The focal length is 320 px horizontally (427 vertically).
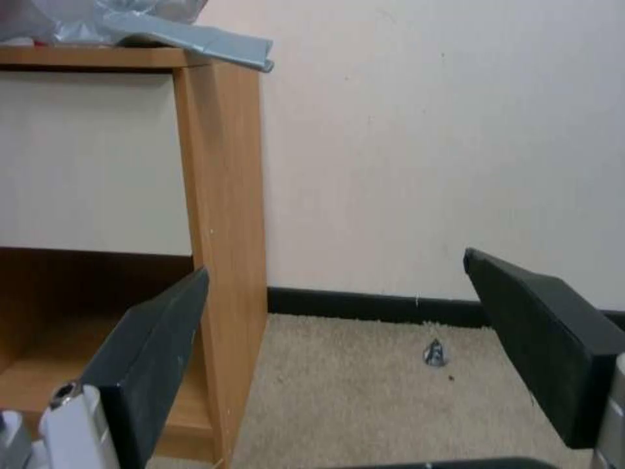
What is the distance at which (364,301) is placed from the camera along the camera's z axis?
815 millimetres

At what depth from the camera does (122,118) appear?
0.34m

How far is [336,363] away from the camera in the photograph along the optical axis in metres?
0.69

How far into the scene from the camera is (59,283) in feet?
2.12

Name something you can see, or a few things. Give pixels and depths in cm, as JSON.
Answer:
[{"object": "garbage bag", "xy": [195, 41], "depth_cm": 31.7}]

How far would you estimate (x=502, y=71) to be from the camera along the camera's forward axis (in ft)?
2.03

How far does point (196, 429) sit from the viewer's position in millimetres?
478

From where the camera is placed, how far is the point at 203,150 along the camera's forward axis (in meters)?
0.38

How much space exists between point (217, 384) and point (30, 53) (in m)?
0.36

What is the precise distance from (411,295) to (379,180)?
25.3cm

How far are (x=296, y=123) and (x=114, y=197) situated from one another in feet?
1.27

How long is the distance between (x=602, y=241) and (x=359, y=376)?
626mm

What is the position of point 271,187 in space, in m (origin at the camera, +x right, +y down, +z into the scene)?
(-0.092, -0.085, 0.723)

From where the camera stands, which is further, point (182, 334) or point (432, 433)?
point (432, 433)

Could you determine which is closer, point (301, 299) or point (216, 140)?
point (216, 140)

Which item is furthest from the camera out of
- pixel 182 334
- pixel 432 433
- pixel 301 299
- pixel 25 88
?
pixel 301 299

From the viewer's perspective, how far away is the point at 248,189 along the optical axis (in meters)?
0.58

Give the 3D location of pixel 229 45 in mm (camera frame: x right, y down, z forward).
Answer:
(-86, -150, 328)
